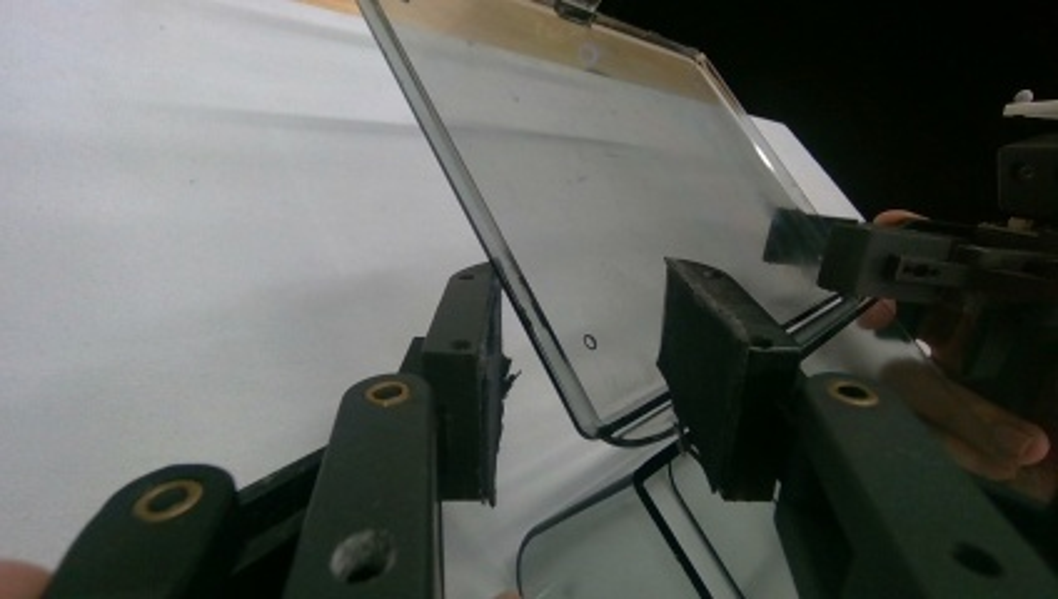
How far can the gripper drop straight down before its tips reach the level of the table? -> Approx. 1.5 inches
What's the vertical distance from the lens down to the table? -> Approx. 4.1 inches
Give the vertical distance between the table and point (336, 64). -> Approx. 0.0 inches
